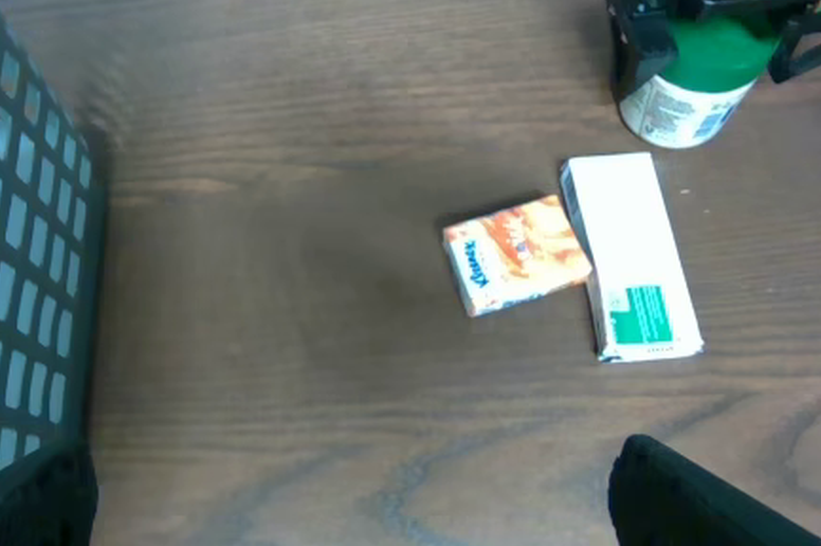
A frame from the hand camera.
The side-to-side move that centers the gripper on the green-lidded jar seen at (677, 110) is 0.197 metres to the right.
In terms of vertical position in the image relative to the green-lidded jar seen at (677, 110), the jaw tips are further down.
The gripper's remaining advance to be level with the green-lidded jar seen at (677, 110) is 0.299 metres.
